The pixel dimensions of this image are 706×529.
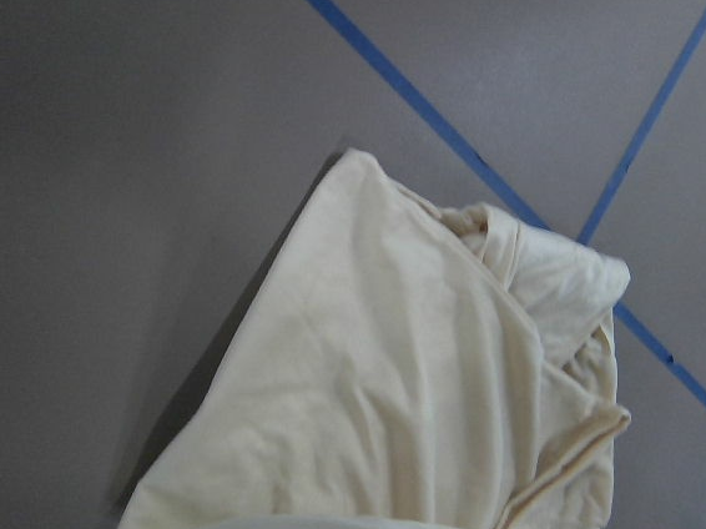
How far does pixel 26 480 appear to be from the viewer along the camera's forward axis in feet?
0.860

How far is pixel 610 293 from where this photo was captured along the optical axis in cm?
38.9

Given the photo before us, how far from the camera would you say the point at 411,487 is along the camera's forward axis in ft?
1.070

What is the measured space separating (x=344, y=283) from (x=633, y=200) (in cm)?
22.8

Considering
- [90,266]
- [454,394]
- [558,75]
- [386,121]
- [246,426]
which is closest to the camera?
[90,266]

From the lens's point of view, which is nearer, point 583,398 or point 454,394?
point 454,394

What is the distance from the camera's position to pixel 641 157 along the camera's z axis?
40.9 centimetres

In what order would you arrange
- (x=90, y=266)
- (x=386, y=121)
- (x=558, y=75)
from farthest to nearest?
1. (x=558, y=75)
2. (x=386, y=121)
3. (x=90, y=266)

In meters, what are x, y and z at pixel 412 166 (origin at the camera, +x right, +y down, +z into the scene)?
(0.034, -0.056, 0.331)

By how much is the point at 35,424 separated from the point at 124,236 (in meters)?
0.094

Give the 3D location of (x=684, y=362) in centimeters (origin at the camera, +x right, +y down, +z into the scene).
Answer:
(25.3, 7.5, 43.7)

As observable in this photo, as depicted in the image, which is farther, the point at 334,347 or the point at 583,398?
the point at 583,398

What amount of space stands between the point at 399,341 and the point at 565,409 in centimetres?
13.4

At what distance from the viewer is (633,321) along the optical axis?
0.413 m

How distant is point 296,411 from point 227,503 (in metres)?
0.056

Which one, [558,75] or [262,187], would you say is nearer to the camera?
[262,187]

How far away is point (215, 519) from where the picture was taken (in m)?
0.287

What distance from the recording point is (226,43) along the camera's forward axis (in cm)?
28.9

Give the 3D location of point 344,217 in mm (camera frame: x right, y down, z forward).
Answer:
(-4, -25, 314)

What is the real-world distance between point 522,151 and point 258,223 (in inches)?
6.74

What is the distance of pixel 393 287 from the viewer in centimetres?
32.4

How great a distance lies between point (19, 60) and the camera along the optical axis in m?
0.254

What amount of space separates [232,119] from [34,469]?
0.189 m
